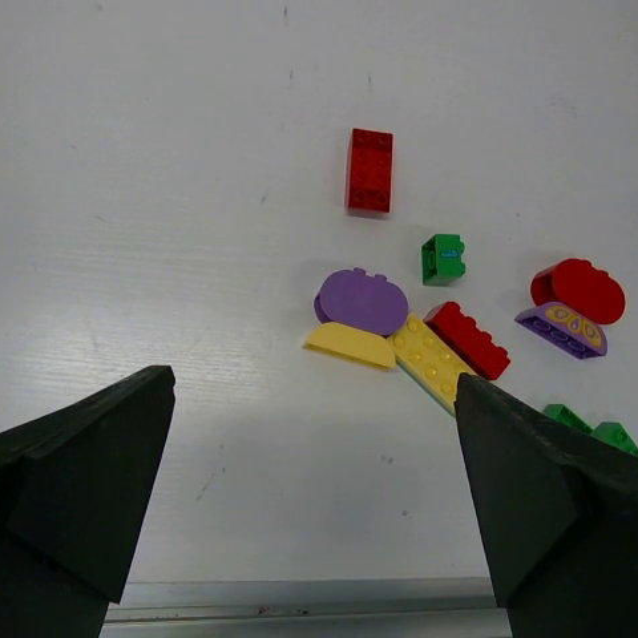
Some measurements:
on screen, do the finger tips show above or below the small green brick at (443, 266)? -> below
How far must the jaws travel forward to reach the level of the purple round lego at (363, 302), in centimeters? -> roughly 15.9 centimeters
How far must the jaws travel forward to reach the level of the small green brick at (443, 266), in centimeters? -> roughly 18.9 centimeters
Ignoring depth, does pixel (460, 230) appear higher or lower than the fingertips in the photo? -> higher
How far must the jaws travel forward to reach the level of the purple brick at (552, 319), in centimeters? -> roughly 16.5 centimeters
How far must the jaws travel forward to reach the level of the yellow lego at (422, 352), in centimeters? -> roughly 14.0 centimeters
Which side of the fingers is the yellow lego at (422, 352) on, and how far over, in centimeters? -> right: 6.9 centimeters
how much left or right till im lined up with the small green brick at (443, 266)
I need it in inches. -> right: 3.3 inches
